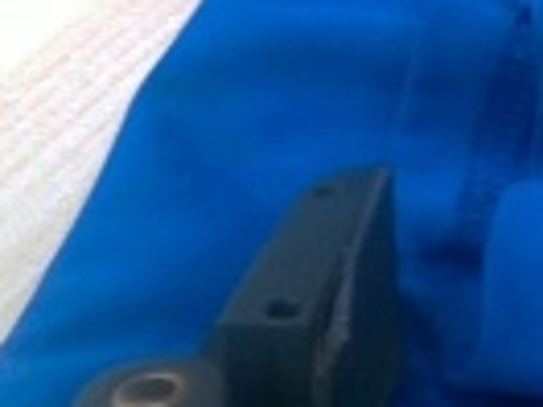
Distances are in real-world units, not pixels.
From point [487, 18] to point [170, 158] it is 41mm.
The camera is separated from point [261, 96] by 118mm.
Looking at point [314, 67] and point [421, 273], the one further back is point [314, 67].
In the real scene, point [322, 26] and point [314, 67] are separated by 6mm, point to point.
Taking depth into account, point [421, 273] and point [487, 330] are 12mm apart.
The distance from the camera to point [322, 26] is 120mm.
